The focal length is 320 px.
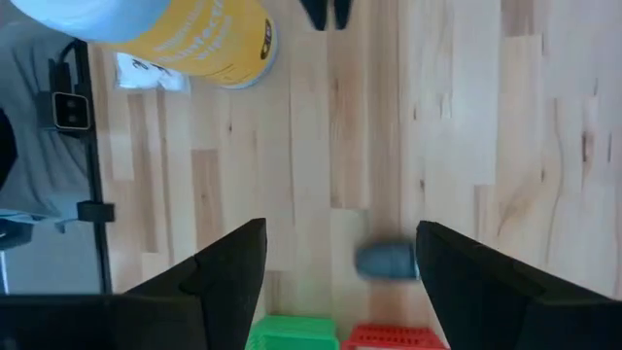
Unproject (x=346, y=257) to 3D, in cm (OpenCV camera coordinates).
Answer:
(4.2, 9.6, 37.3)

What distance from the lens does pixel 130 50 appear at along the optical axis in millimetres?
212

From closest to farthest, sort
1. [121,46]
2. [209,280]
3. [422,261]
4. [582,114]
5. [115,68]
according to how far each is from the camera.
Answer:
[209,280]
[422,261]
[121,46]
[582,114]
[115,68]

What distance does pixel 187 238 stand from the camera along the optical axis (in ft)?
1.360

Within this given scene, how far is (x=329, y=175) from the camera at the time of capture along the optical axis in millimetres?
366

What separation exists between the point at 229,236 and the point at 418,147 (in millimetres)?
294

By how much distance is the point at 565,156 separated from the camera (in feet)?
1.031

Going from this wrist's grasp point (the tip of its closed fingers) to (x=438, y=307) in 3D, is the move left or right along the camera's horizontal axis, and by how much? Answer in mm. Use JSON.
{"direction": "right", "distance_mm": 26}

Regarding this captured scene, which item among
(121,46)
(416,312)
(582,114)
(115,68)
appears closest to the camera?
(121,46)

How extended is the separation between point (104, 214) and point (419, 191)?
0.411 meters

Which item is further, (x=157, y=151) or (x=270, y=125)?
(x=157, y=151)

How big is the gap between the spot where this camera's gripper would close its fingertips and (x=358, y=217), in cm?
26.1

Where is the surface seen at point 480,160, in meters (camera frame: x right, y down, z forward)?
(0.179, -0.016, 0.331)

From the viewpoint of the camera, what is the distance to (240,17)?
0.855 feet

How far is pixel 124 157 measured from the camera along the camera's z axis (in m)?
0.421

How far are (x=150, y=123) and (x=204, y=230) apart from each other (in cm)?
15.6

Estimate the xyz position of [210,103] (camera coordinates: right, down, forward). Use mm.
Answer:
(-124, -89, 387)

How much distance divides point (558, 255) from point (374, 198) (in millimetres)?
196

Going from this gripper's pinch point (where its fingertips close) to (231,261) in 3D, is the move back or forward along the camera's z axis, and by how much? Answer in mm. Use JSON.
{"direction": "back", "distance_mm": 36}

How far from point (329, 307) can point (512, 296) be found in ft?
1.151

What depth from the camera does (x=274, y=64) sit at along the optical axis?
0.366m

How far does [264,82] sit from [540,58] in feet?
0.946

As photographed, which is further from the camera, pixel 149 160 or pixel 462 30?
pixel 149 160

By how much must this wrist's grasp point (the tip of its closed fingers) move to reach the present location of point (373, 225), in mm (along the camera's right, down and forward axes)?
(61, 38, 253)

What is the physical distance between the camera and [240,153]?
0.386 m

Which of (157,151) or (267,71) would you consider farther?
(157,151)

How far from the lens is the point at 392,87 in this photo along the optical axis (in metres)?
0.342
